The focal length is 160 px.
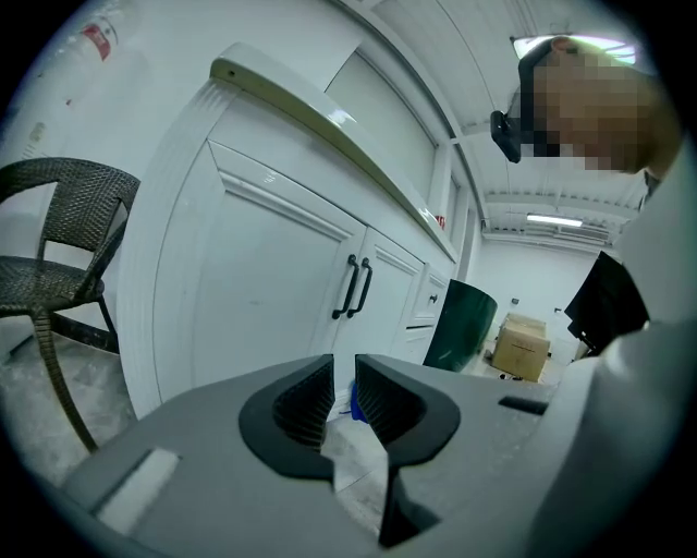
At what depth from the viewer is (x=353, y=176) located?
0.272 meters

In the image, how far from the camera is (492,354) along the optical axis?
147.6 cm

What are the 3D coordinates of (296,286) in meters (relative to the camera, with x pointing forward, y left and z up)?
(0.251, 0.078, -0.018)

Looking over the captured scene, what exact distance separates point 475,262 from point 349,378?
393.2cm

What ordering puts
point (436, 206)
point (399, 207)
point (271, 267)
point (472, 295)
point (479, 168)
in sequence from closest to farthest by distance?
1. point (271, 267)
2. point (399, 207)
3. point (472, 295)
4. point (436, 206)
5. point (479, 168)

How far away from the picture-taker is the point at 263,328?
8.85 inches

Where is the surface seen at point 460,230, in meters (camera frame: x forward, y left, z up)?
(2.314, -1.837, 0.719)

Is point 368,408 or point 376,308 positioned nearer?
point 368,408

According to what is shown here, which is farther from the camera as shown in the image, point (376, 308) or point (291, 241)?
point (376, 308)

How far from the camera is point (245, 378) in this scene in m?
0.068

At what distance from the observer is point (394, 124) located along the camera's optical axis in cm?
123.9

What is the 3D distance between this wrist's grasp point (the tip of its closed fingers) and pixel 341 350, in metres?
0.257

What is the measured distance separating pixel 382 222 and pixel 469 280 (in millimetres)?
3607

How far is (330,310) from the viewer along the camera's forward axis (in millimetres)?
302

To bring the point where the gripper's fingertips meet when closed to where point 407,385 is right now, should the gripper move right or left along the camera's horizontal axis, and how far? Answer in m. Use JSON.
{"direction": "right", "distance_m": 0.021}

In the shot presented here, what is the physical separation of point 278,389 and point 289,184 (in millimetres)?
234

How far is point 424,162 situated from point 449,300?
5.650ft

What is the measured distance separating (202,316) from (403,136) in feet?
6.656

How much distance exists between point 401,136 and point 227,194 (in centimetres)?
186.9

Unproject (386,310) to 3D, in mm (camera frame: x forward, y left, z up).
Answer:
(421, -104, -93)

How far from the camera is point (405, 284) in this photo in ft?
1.519

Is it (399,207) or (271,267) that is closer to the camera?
(271,267)

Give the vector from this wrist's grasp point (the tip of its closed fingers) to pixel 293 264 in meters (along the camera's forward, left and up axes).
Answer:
(0.131, 0.088, 0.069)

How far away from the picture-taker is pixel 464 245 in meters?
2.820

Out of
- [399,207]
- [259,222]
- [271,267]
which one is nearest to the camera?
[259,222]

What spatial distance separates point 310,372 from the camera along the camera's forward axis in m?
0.083

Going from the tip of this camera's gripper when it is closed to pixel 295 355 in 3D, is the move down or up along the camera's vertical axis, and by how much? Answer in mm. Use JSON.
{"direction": "down", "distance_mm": 91}
